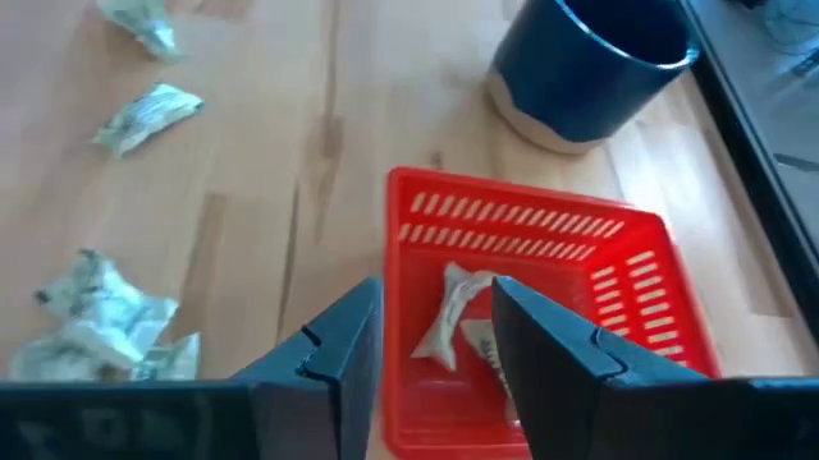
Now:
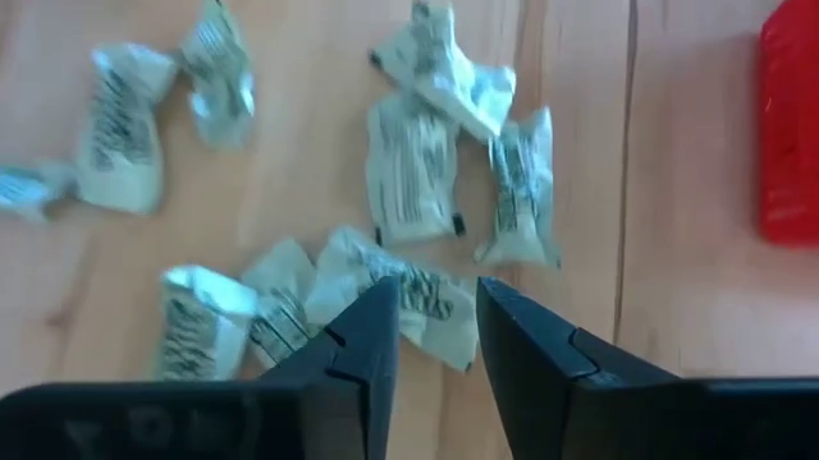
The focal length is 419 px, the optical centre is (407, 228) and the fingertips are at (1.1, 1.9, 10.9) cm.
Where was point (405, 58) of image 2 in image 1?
[67, 298]
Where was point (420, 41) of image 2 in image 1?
[79, 285]
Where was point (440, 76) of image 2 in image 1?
[87, 321]
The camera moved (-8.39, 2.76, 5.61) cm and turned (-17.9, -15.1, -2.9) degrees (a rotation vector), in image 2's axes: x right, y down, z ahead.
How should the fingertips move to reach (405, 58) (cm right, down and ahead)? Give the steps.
Same point in image 1: (67, 298)
Lens distortion: small
Without the rotation = (67, 298) rotated by (17.9, 15.1, 2.9) degrees = (221, 152)
Parallax in x = 221 - 405 = -184 px
Pixels from centre = 221 - 407 = -186 px
Depth = (focal length * move right - pixels from centre * move ahead) / parallax = (419 * (-8.39) - (-186) * 5.61) / (-184) = (-3515.41 - (-1043.46)) / (-184) = -2471.95 / (-184) = 13.4 cm
Right of the camera = (x - centre x) * depth / focal length = (405 - 407) * 13.4 / 419 = -0.1 cm
Down from the camera = (y - centre y) * depth / focal length = (58 - 228) * 13.4 / 419 = -5.4 cm
Offset = (right, down, depth) - fingertips = (-0.1, -5.4, 13.4) - (1.1, 1.9, 10.9) = (-1.2, -7.3, 2.5) cm
Between the fingers? no
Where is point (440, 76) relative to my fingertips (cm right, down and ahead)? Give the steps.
Same point in image 1: (87, 321)
Lens distortion: small
Without the rotation = (87, 321) rotated by (17.9, 15.1, 2.9) degrees = (238, 173)
Parallax in x = 238 - 440 = -202 px
Pixels from centre = 238 - 407 = -169 px
Depth = (focal length * move right - pixels from centre * move ahead) / parallax = (419 * (-8.39) - (-169) * 5.61) / (-202) = (-3515.41 - (-948.09)) / (-202) = -2567.32 / (-202) = 12.7 cm
Right of the camera = (x - centre x) * depth / focal length = (440 - 407) * 12.7 / 419 = 1.0 cm
Down from the camera = (y - centre y) * depth / focal length = (76 - 228) * 12.7 / 419 = -4.6 cm
Offset = (right, down, depth) - fingertips = (1.0, -4.6, 12.7) - (1.1, 1.9, 10.9) = (-0.1, -6.5, 1.8) cm
Between the fingers? no
